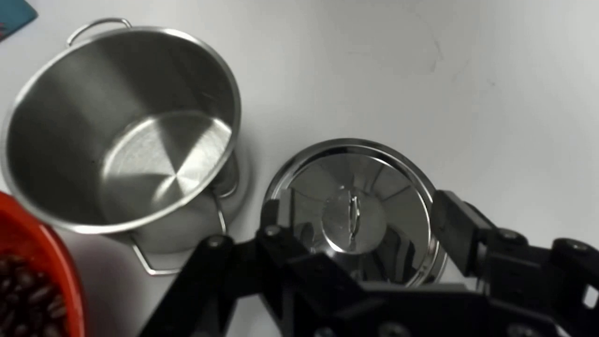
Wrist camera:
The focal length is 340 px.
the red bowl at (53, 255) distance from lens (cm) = 13
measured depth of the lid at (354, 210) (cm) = 19
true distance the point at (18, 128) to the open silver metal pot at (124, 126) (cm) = 5
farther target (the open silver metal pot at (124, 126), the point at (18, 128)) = open silver metal pot at (124, 126)
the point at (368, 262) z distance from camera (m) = 0.18
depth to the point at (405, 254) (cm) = 18
